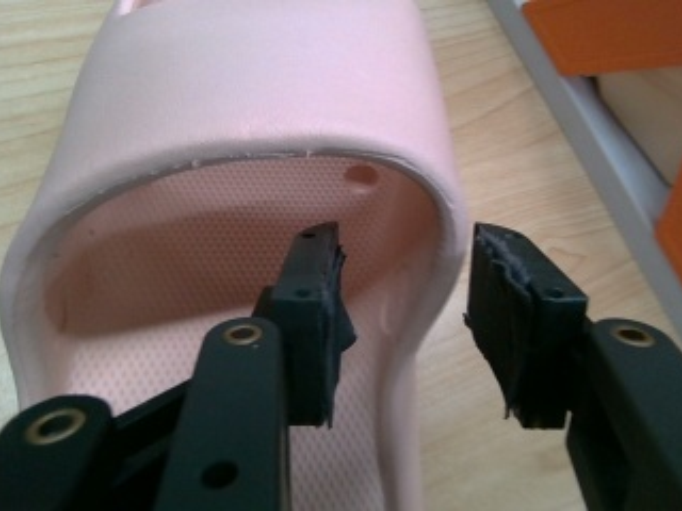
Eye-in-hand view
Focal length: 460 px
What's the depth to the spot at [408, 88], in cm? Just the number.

8.6

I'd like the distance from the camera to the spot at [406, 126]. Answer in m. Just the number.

0.079

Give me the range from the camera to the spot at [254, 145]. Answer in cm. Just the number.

7.4

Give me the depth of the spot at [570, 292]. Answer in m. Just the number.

0.075

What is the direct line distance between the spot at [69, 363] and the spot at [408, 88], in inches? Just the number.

3.6

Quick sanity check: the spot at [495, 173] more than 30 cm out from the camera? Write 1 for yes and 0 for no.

0

